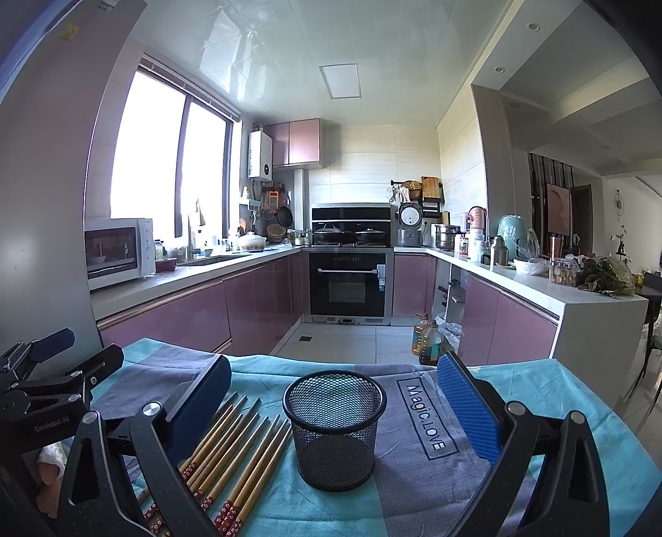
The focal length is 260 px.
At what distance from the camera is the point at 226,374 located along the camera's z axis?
0.096 m

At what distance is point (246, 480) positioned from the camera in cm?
18.7

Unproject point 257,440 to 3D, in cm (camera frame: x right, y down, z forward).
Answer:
(-8.9, 18.2, 24.9)

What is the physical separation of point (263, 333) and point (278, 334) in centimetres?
30.9

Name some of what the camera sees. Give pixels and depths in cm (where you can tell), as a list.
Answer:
- chopsticks (240,450): 23.0 cm
- cloth (414,487): 17.8 cm
- black mesh cup (335,425)

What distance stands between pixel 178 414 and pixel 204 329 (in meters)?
1.084

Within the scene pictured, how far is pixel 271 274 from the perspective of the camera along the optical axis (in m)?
1.828

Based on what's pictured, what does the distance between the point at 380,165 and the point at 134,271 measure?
2677 mm

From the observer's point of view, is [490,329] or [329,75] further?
[329,75]

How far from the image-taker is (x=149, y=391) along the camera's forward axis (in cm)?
29.6

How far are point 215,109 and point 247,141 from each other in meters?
0.568

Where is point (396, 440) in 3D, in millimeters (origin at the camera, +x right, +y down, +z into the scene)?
(74, 180, 250)

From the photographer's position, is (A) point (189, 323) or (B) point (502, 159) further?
(B) point (502, 159)

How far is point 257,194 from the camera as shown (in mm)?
2525

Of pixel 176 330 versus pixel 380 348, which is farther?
pixel 380 348

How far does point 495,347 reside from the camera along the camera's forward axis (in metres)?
0.871

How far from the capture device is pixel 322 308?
257.3 cm

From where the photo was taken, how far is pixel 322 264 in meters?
2.476
